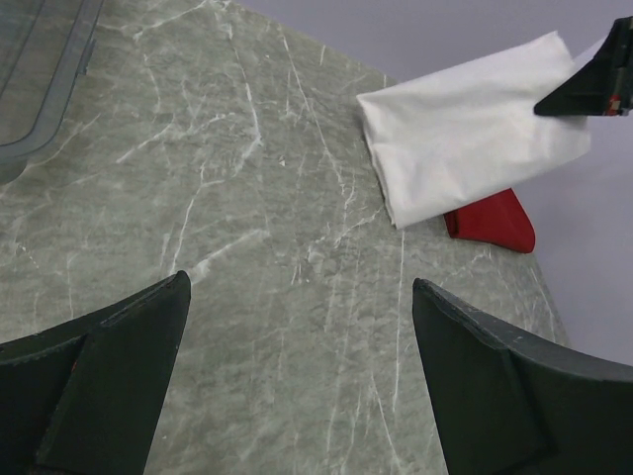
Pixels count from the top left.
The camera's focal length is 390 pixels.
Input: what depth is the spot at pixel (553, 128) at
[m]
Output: 0.496
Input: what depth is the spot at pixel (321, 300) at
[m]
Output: 0.439
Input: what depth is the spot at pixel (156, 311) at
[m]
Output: 0.119
